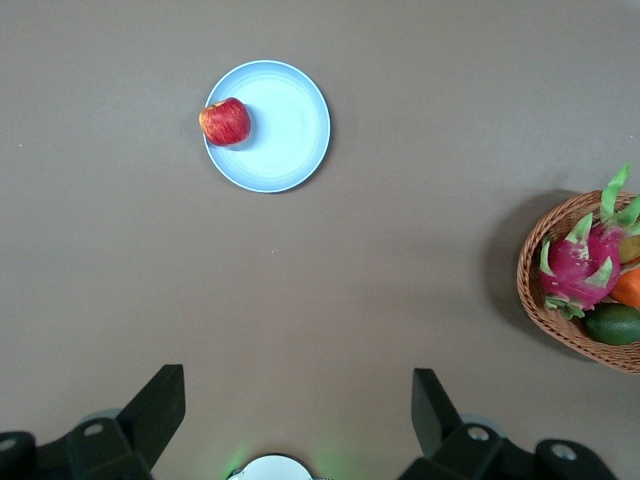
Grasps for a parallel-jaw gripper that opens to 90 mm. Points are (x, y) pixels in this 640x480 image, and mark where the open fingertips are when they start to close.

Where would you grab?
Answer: [[217, 150], [240, 95]]

